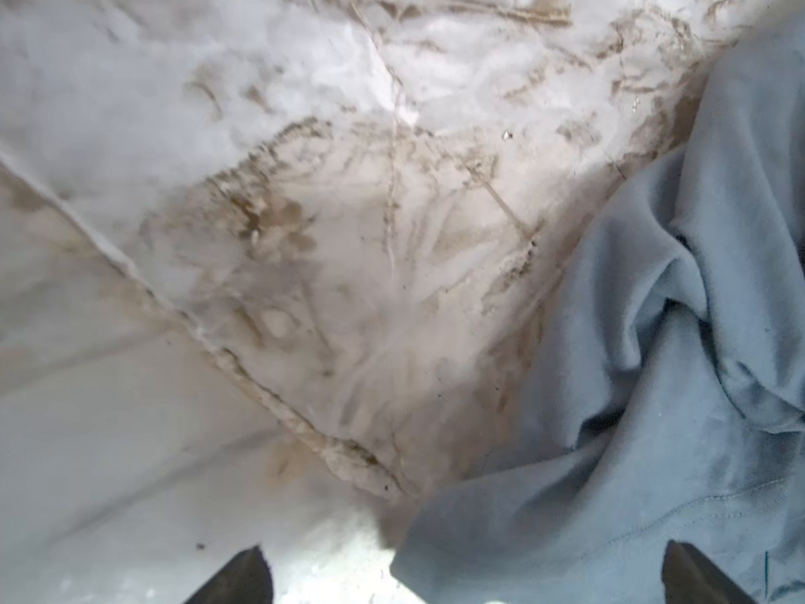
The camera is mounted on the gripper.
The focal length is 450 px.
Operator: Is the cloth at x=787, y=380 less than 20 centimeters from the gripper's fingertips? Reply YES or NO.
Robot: YES
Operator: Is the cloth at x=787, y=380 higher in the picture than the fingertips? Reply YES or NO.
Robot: YES
